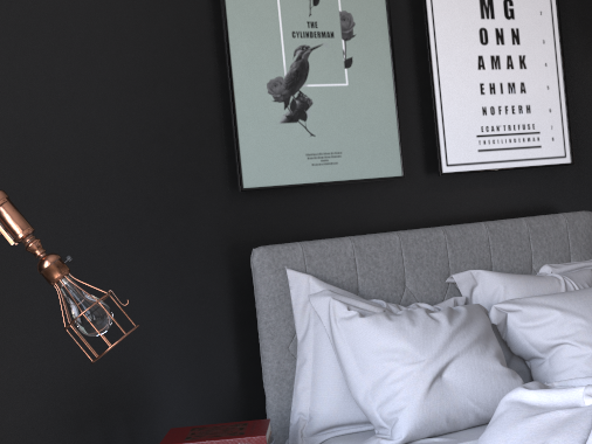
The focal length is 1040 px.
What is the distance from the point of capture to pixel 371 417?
12.0 ft

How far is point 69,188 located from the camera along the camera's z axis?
3820 mm

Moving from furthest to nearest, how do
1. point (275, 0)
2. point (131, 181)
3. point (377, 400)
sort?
point (275, 0)
point (131, 181)
point (377, 400)

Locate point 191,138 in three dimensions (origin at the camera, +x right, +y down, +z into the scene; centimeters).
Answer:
(-41, -33, 405)

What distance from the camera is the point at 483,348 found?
3783 mm

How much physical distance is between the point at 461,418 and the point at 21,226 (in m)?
1.65

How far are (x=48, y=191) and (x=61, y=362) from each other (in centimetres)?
62

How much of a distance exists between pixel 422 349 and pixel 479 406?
278 millimetres

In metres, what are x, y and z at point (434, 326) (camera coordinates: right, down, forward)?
(0.51, 0.38, 3.78)

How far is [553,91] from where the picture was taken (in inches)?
192

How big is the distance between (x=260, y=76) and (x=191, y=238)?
708 millimetres

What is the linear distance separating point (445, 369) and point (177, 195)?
1.22 meters

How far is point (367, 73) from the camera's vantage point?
439 cm

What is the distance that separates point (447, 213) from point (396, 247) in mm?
443

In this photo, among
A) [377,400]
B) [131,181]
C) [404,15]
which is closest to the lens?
[377,400]

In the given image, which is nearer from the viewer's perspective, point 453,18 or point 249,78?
point 249,78

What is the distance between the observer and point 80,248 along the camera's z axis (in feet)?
12.6

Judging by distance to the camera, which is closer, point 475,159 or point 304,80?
point 304,80

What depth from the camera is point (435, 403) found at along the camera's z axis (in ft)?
11.7

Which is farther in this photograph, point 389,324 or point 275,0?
point 275,0

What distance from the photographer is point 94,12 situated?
3.89 meters

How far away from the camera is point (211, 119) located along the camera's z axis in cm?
410

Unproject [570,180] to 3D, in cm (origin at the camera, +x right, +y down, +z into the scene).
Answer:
(132, -20, 497)
